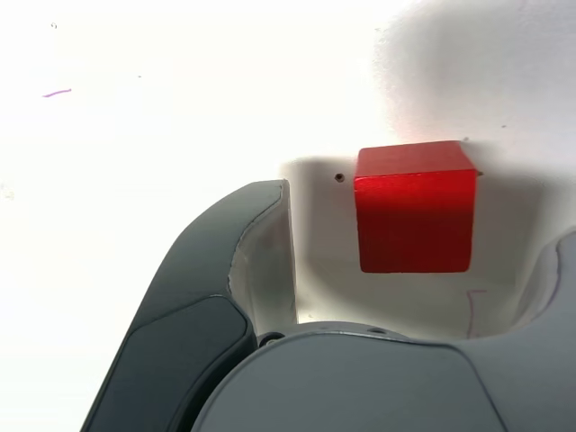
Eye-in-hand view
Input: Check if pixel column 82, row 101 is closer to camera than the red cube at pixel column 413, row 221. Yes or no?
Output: No.
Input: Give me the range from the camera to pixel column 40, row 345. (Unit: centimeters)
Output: Roughly 28.8 centimeters.
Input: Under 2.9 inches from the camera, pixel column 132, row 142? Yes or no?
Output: No.
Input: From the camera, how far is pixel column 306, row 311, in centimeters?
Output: Roughly 20.6 centimeters.
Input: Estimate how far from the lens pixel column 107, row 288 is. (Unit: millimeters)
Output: Roughly 239 millimeters.
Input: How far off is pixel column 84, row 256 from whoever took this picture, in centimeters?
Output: Roughly 23.1 centimeters.
